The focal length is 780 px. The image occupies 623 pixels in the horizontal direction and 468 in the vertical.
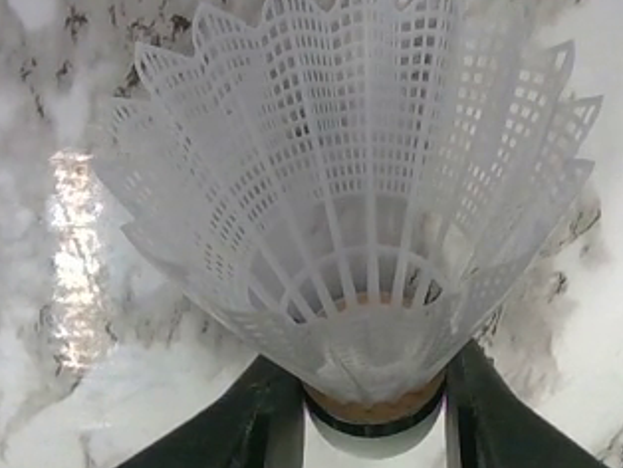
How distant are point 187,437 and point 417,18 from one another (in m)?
0.072

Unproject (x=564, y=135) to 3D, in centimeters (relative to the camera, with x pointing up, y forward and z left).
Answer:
(1.7, 13.4, -4.5)

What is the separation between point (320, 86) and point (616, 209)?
0.064m

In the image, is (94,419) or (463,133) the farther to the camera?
(94,419)

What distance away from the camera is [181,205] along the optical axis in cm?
13.4

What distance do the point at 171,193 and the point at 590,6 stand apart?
3.01 inches

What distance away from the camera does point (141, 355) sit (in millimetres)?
152

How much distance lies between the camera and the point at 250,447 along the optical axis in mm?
94

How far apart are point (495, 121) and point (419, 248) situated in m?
0.027

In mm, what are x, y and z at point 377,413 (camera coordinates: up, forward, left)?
(-29, 124, -11)

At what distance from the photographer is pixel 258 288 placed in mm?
143

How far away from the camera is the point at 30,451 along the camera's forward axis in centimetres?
16.0

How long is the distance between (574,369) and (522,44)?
0.076m

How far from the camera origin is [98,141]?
130mm

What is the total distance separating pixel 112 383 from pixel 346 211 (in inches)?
2.27

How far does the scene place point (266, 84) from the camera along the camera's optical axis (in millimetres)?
126

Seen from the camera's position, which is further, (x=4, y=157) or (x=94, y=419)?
(x=94, y=419)

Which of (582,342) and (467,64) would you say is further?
(582,342)

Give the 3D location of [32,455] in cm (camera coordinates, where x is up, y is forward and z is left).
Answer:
(-4.4, 16.1, 5.5)

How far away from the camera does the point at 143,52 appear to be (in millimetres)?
123

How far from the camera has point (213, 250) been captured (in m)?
0.138
